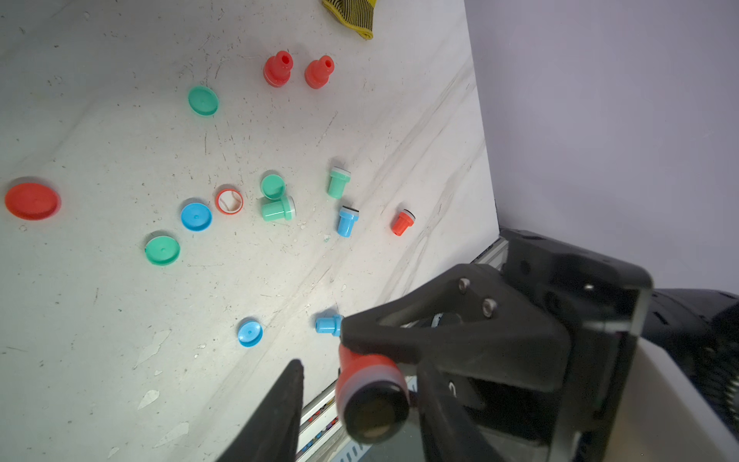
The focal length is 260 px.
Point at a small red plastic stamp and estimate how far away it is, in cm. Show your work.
Location: (367, 377)
Edge pixels: (335, 392), (409, 399)
Apparent size = sqrt((409 - 335)^2 + (399 - 392)^2) = 74 px
Actual size: about 2.6 cm
Distance from the camera = focal length * actual size / apparent size = 260 * 2.6 / 74 = 9.1 cm
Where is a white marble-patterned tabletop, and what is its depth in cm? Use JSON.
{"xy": [120, 320], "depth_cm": 23.3}
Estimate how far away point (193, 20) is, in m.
0.249
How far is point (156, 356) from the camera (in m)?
0.250
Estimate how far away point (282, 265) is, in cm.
31.4
